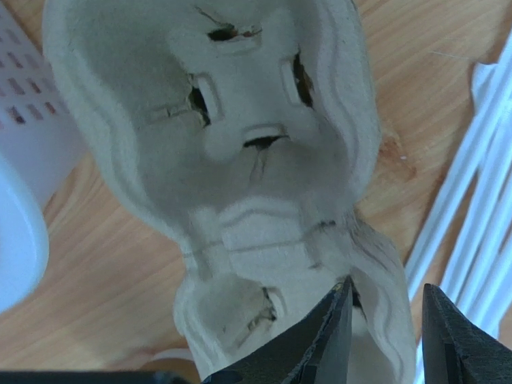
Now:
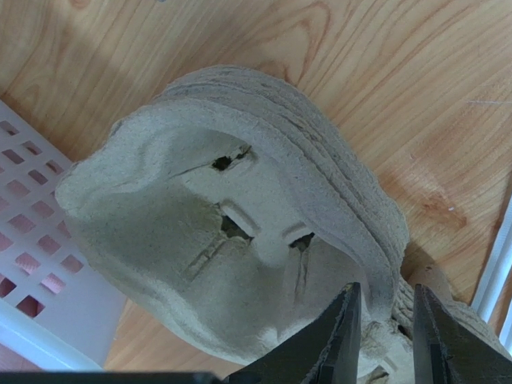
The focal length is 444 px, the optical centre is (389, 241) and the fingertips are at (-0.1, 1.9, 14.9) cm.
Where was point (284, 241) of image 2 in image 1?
[243, 137]
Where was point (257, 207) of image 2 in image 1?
[232, 93]
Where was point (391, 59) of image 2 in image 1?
out of view
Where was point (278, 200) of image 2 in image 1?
[258, 94]
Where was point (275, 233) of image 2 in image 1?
[236, 127]
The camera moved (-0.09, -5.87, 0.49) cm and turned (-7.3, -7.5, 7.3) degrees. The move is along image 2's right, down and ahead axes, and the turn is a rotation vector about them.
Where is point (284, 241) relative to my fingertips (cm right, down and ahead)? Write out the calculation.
Same point in image 1: (243, 137)
Lens distortion: small
Without the rotation = (243, 137) rotated by (7.3, 7.5, -7.3) degrees = (286, 96)
Disparity in y = 96 − 241 = -145 px
Pixels from centre = 96 − 241 = -145 px
Depth = (focal length × move down − pixels from centre × move ahead) ÷ disparity = (444 × (-5.87) − (-145) × 0.49) ÷ (-145) = (-2606.28 − (-71.05)) ÷ (-145) = -2535.23 ÷ (-145) = 17.5 cm
Right of the camera = (x − centre x) × depth ÷ focal length = (284 − 389) × 17.5 ÷ 444 = -4.1 cm
Down from the camera = (y − centre y) × depth ÷ focal length = (241 − 241) × 17.5 ÷ 444 = 0.0 cm
Offset = (right, down, depth) − fingertips = (-4.1, 0.0, 17.5) − (-0.1, 1.9, 14.9) = (-4.0, -1.9, 2.6) cm
Would closing now pinch that exact spot? no
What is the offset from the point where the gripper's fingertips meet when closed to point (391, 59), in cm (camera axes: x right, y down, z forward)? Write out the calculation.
Same point in image 1: out of view, so can't triangulate
Depth by eye ≈ 17.8 cm
Right of the camera = (x − centre x) × depth ÷ focal length = (391 − 389) × 17.8 ÷ 444 = 0.1 cm
Down from the camera = (y − centre y) × depth ÷ focal length = (59 − 241) × 17.8 ÷ 444 = -7.3 cm
Offset = (right, down, depth) − fingertips = (0.1, -7.3, 17.8) − (-0.1, 1.9, 14.9) = (0.2, -9.2, 2.9) cm
Would closing now pinch that exact spot? no
